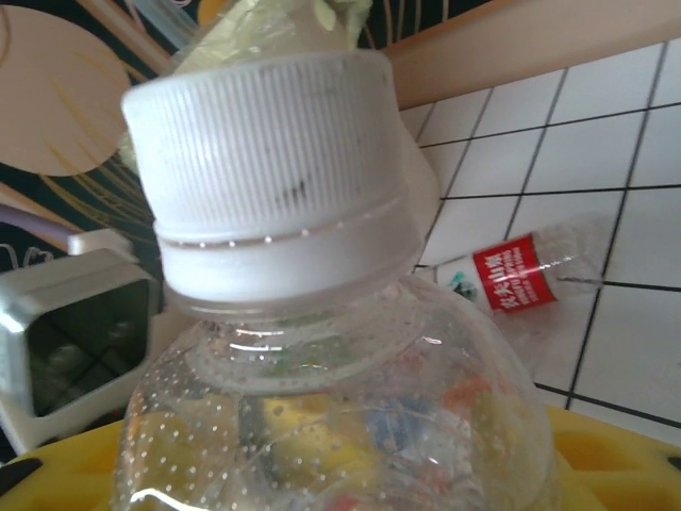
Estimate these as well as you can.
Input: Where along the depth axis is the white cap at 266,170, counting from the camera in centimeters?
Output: 6.2 centimetres
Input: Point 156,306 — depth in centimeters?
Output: 15.1 centimetres
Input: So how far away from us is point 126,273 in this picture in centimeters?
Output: 13.9 centimetres
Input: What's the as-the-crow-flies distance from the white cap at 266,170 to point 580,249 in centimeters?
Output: 33.7 centimetres
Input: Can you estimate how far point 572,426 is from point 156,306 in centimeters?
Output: 13.3 centimetres
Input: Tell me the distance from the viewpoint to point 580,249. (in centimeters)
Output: 33.2 centimetres
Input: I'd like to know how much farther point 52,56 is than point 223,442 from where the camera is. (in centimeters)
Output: 59.0 centimetres
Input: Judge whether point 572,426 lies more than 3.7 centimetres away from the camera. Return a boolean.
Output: true
